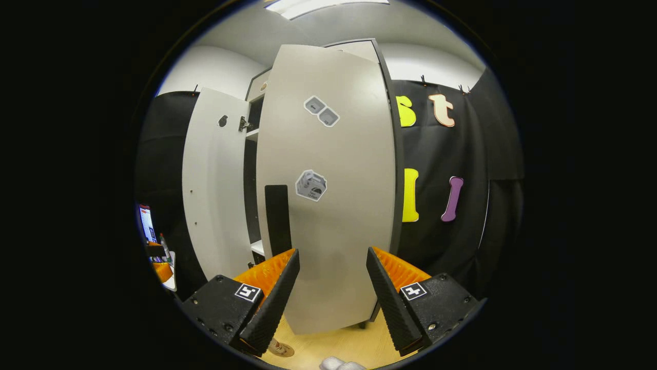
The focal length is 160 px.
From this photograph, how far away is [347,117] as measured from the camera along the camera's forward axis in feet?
0.792

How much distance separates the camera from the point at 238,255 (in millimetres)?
452

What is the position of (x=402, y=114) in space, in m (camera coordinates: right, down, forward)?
(0.408, -0.520, 0.657)

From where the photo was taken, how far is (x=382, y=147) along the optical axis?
24.9cm

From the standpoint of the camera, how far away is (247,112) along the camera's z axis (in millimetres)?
420

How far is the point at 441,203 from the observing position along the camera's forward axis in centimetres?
64.7

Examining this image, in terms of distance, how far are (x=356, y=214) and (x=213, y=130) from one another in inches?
18.92

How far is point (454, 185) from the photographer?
23.85 inches

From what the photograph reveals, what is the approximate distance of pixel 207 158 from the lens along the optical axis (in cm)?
32.7

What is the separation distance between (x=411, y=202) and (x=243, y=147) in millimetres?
791

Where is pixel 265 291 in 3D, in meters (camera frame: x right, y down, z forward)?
(-0.041, 0.070, 0.076)

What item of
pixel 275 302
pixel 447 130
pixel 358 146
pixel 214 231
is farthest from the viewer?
pixel 447 130

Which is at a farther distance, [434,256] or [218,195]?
[434,256]

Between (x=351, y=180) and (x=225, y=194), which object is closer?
(x=351, y=180)

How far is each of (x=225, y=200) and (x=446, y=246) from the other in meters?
1.090

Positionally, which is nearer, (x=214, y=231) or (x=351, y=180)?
(x=351, y=180)

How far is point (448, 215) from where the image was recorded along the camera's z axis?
635 millimetres

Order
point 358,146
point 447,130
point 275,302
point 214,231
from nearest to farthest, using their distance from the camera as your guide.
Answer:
point 275,302
point 358,146
point 214,231
point 447,130

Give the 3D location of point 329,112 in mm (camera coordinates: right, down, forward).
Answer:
(2, -173, 240)

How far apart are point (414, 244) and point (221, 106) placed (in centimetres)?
110.8

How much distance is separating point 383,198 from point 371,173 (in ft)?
0.170

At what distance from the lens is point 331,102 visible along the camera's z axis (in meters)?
0.236

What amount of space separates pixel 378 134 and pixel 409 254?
77.8 centimetres
